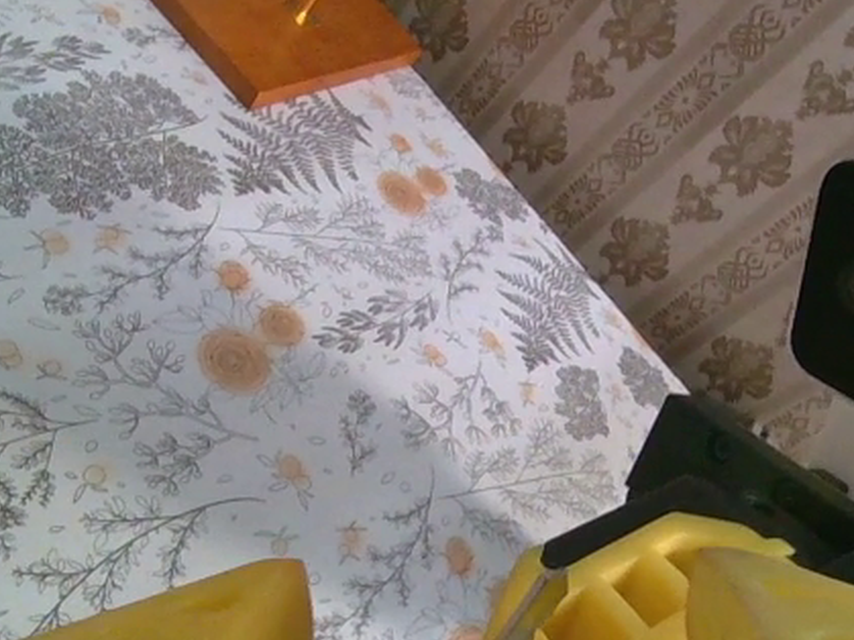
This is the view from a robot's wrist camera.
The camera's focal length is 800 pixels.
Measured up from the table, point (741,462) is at 26.8 cm.
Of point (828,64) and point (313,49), point (313,49) is lower.
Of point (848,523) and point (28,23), point (28,23) is lower.
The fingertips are 27.3 cm off the table.
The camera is 34.6 cm above the table.
